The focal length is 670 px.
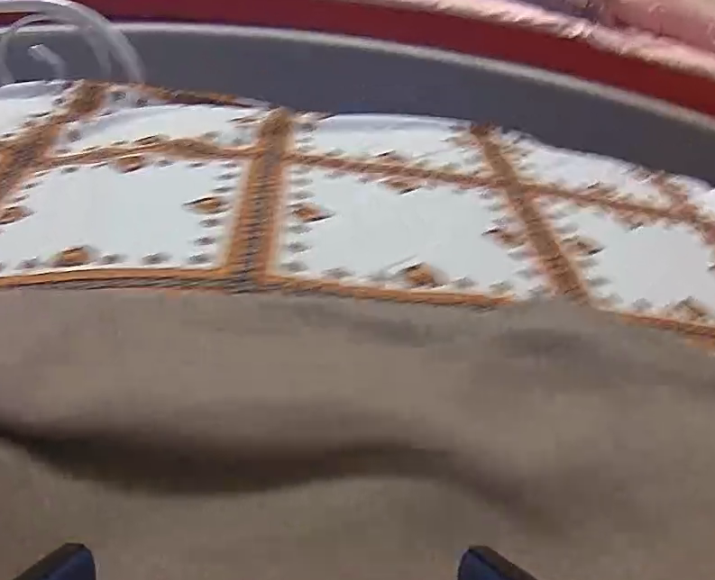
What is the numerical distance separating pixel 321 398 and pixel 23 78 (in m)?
0.608

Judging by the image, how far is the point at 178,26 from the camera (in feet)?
3.583

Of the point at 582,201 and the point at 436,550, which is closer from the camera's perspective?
the point at 436,550

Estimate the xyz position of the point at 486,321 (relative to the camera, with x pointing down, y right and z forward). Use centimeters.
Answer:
(1.4, 6.2, 32.1)

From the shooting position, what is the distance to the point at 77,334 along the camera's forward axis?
0.243 m

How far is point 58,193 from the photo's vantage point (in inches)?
17.11

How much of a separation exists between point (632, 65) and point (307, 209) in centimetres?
104.0

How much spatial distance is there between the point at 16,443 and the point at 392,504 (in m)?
0.134

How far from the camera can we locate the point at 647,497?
262 millimetres

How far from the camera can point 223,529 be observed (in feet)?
0.691

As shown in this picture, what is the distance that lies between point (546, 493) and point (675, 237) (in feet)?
1.225

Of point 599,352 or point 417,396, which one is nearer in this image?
point 417,396

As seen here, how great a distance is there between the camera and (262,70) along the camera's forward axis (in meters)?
1.120

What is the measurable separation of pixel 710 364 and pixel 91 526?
320mm

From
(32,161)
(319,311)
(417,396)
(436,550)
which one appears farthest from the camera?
(32,161)

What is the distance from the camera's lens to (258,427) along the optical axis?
0.234 m

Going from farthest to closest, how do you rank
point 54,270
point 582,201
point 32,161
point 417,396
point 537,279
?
point 582,201 > point 32,161 > point 537,279 > point 54,270 > point 417,396

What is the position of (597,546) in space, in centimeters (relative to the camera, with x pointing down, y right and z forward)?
(9.6, 9.6, 23.8)

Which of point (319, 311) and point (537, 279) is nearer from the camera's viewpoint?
point (319, 311)

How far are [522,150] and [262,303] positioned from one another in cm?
42.5

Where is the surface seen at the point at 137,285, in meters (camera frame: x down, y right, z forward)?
(-0.004, -0.114, 0.339)

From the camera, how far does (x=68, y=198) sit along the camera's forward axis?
426 millimetres

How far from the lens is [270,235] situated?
404 millimetres
